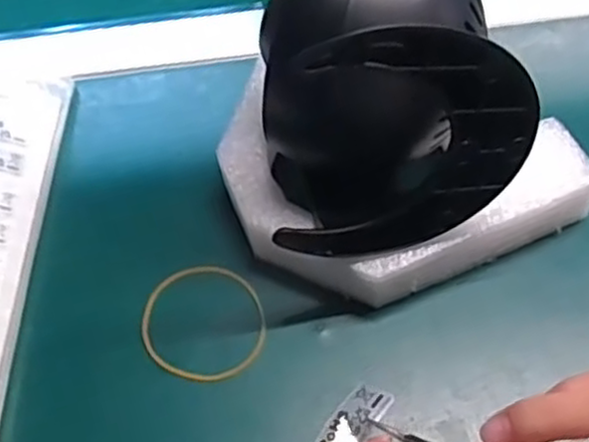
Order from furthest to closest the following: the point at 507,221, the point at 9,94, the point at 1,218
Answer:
1. the point at 9,94
2. the point at 1,218
3. the point at 507,221

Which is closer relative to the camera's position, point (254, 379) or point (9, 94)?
point (254, 379)

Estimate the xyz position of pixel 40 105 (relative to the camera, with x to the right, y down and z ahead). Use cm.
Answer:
(-14.4, -6.6, 42.7)

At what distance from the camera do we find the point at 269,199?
35.4cm

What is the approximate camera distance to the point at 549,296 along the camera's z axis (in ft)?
1.16

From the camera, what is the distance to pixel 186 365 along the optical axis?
34.8 centimetres

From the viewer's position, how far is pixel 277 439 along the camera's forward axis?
331mm

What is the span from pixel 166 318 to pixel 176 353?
0.02 m

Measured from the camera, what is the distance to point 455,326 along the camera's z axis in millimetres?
349

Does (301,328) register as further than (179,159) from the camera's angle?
No

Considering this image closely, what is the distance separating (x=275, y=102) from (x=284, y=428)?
0.15m

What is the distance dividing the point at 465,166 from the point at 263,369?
0.14 metres

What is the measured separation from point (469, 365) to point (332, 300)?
0.07 meters

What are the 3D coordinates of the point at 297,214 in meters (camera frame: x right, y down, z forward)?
(0.002, -0.003, 0.347)

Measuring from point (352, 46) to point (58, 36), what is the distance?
27.4cm

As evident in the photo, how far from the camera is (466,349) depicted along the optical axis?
0.34 m

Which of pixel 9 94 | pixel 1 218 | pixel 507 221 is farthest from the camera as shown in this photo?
pixel 9 94

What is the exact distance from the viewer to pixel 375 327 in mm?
353

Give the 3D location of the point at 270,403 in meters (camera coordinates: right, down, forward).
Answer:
(-0.011, 0.084, 0.339)

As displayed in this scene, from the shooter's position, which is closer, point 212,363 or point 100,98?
point 212,363

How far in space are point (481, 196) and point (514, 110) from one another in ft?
0.15

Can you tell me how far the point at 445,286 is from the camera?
359mm

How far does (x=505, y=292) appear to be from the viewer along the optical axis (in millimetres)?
356
